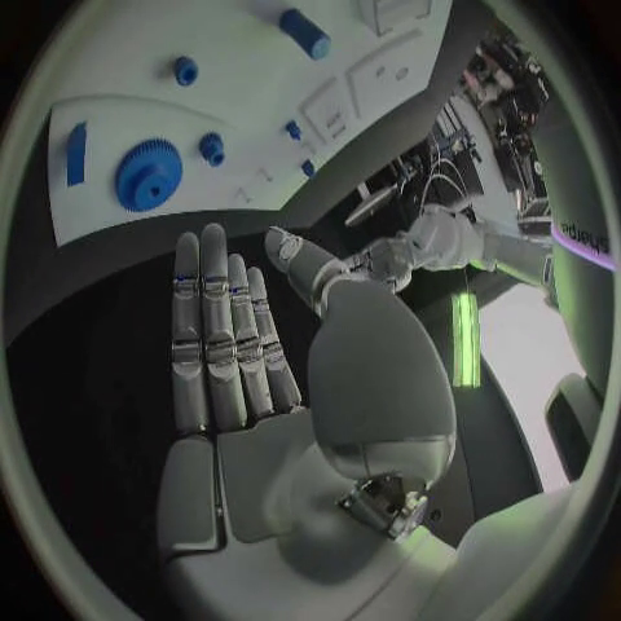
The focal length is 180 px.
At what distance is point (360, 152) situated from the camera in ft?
1.14

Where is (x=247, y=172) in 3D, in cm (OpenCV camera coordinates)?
(-8.0, -15.2, 20.4)

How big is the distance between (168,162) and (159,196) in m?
0.03

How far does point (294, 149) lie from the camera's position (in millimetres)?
219

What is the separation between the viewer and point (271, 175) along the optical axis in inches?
9.69

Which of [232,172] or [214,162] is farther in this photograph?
[232,172]

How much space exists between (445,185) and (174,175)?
1.67 m

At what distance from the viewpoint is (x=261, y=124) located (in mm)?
145

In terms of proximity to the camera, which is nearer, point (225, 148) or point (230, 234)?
point (225, 148)

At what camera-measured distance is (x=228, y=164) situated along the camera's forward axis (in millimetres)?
168

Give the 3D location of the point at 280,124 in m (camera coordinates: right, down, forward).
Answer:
(-0.030, -0.175, 0.160)

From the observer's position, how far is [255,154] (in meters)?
0.18

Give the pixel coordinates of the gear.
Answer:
(145, 175)

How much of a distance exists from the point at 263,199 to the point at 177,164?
0.21 meters

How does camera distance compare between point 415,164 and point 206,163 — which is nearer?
point 206,163

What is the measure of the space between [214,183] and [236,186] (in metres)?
0.04

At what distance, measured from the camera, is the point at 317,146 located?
24.4cm

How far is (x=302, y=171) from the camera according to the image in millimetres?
294
